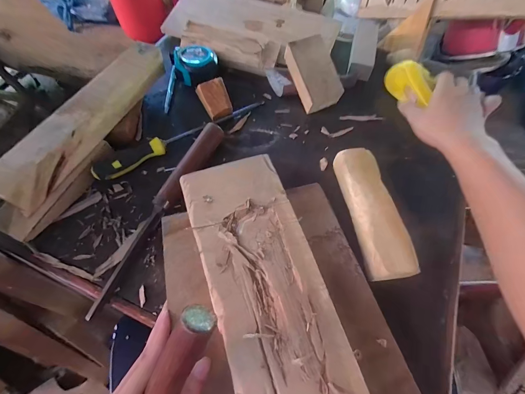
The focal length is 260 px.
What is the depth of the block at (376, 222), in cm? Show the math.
Edges: (354, 147), (395, 278)
Actual size ≈ 17.9 cm
Apparent size = √((395 − 354)² + (278 − 147)²) = 137 px
Distance = focal length × actual size / apparent size = 260 × 17.9 / 137 = 34.0 cm
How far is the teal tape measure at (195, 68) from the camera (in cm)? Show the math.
Edges: (173, 65), (218, 65)
Actual size ≈ 8.0 cm
Apparent size = 218 − 173 = 45 px
Distance = focal length × actual size / apparent size = 260 × 8.0 / 45 = 46.2 cm
